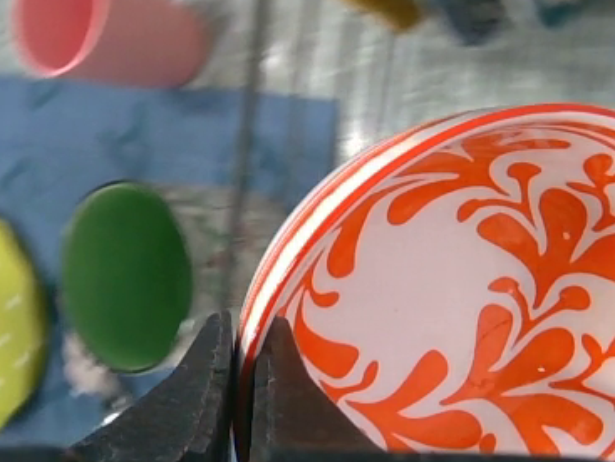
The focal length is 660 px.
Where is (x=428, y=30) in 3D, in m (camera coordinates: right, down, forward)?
(0.067, -0.111, 0.372)

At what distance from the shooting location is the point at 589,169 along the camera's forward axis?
6.29 inches

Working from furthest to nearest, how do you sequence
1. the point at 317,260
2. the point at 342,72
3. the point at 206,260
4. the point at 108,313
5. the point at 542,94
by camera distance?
the point at 342,72, the point at 108,313, the point at 542,94, the point at 206,260, the point at 317,260

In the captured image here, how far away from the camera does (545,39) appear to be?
1.120 feet

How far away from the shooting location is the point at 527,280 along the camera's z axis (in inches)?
6.88

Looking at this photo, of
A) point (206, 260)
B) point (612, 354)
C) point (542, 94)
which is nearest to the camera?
point (612, 354)

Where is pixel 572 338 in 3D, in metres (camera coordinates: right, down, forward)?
(0.069, 0.029, 0.176)

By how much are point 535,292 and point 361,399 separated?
54mm

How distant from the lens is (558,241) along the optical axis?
6.75 inches

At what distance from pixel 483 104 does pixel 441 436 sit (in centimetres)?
22.6

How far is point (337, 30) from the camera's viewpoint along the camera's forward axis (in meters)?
0.40

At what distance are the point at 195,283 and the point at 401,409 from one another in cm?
16.1

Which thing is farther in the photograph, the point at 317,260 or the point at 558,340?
the point at 558,340

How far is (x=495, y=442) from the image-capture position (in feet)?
0.58

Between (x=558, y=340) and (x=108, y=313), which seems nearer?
(x=558, y=340)

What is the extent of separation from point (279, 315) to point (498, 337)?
0.07 meters

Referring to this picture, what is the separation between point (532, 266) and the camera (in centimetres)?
17.4

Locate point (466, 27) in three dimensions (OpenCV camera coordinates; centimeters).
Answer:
(5.8, -7.5, 24.7)

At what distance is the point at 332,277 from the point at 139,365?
0.21 metres

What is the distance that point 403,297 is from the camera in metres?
0.17

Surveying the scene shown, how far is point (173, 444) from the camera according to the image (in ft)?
0.25

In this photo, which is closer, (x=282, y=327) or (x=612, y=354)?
(x=282, y=327)

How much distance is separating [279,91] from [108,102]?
0.15m
